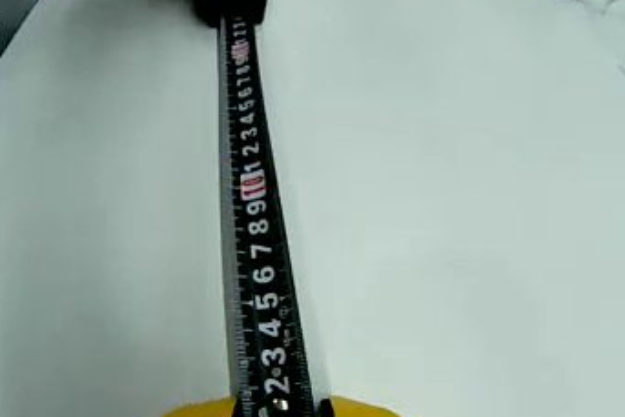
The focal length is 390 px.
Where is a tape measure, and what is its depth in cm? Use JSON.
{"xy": [272, 383], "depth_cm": 11.6}
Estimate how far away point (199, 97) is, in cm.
20.1
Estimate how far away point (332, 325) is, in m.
0.140
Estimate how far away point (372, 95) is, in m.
0.205
